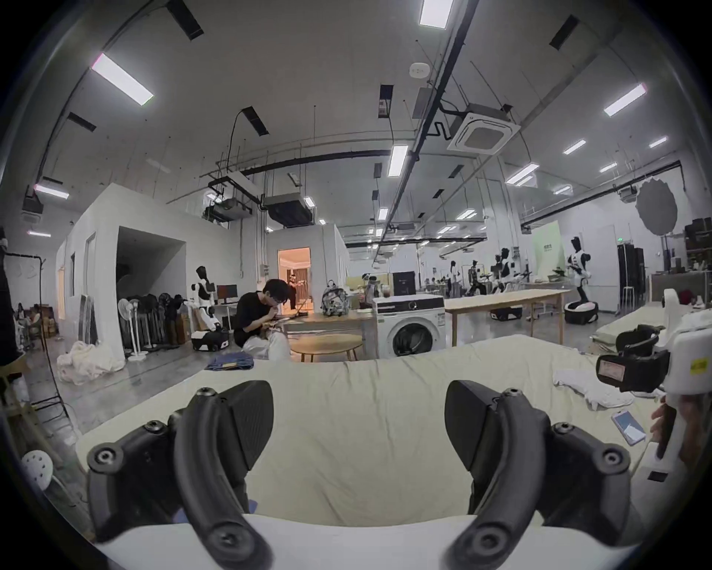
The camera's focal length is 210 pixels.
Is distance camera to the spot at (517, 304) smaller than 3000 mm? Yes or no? Yes.
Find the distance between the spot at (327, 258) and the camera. Approx. 679.9 cm.
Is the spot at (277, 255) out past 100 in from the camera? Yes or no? Yes.
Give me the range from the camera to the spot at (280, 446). Approx. 44.2 cm.
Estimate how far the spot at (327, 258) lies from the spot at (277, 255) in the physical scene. Approx. 172.6 cm.
